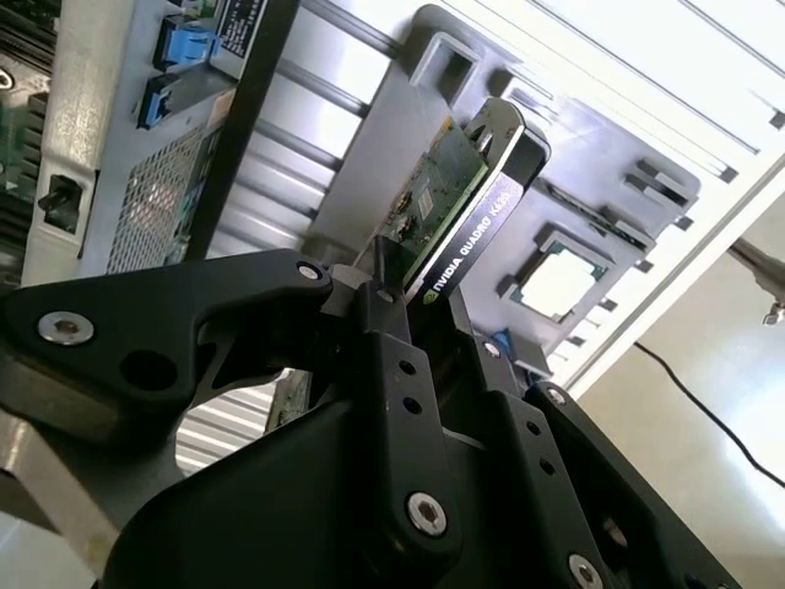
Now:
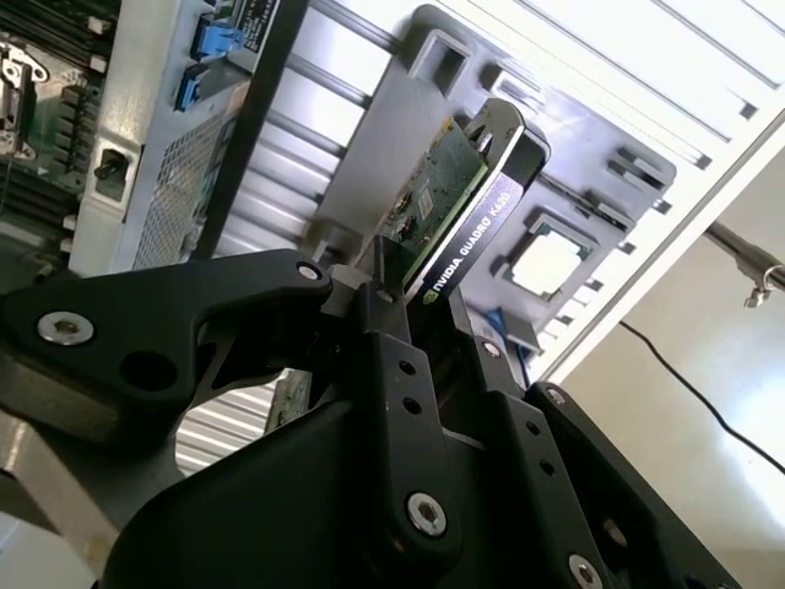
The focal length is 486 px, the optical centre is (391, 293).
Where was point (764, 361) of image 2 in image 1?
[771, 367]
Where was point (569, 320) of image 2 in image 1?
[581, 342]
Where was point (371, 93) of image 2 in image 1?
[368, 101]
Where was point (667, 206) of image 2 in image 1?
[689, 222]
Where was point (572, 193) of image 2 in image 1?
[586, 209]
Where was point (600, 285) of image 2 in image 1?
[614, 305]
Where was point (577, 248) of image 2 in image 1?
[591, 267]
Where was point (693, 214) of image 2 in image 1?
[716, 230]
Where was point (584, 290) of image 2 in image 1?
[597, 310]
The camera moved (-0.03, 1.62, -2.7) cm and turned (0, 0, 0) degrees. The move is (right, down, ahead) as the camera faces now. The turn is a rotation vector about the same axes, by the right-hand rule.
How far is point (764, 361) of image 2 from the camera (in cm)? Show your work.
Match in image 1: (771, 367)
Lens distortion: small
With the camera's turn undone = (771, 367) rotated by (0, 0, 0) degrees = (771, 367)
Shift in x = 771 - 764 = 7 px, too small to triangulate
Depth by eye ~ 155.0 cm
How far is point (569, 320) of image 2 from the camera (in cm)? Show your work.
Match in image 1: (581, 342)
Lens distortion: small
With the camera's turn undone = (581, 342) rotated by (0, 0, 0) degrees = (581, 342)
Shift in y = 342 - 320 = 22 px
Pixels from centre = 342 - 293 = 49 px
Depth = (focal length * move down - pixels from centre * move ahead) / shift = (486 * 1.62 - 49 * (-2.7)) / 22 = (787.32 - (-132.3)) / 22 = 919.62 / 22 = 41.8 cm
